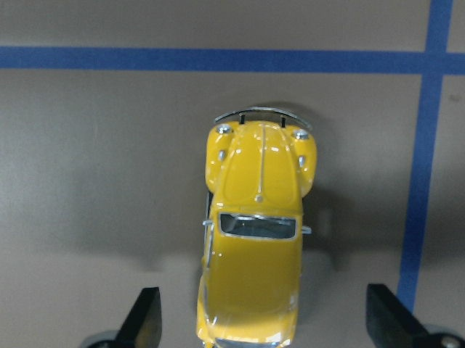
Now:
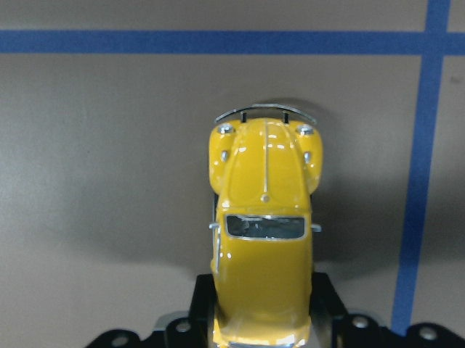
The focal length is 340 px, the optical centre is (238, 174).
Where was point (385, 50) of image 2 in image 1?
[386, 69]
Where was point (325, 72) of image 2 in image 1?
[329, 90]
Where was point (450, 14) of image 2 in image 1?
[449, 36]
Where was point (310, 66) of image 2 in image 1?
[314, 84]
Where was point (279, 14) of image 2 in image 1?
[284, 34]
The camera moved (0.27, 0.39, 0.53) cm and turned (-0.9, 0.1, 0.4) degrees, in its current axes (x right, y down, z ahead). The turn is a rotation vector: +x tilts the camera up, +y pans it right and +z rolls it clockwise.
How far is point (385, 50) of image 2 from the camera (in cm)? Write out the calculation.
Same point in image 1: (386, 69)
Lens distortion: small
With the camera's turn undone = (386, 69) rotated by (0.9, -0.1, -0.4) degrees = (385, 62)
Parallax in y = 62 − 50 = 12 px
Pixels from centre = 62 − 174 = -112 px
Depth = (focal length × move down − pixels from centre × move ahead) / parallax = (340 × 0.39 − (-112) × 0.53) / 12 = (132.6 − (-59.36)) / 12 = 191.96 / 12 = 16.0 cm
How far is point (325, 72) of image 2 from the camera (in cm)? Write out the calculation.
Same point in image 1: (329, 90)
Lens distortion: small
With the camera's turn undone = (329, 90) rotated by (0.9, -0.1, -0.4) degrees = (328, 84)
Parallax in y = 84 − 72 = 12 px
Pixels from centre = 84 − 174 = -90 px
Depth = (focal length × move down − pixels from centre × move ahead) / parallax = (340 × 0.39 − (-90) × 0.53) / 12 = (132.6 − (-47.7)) / 12 = 180.3 / 12 = 15.0 cm
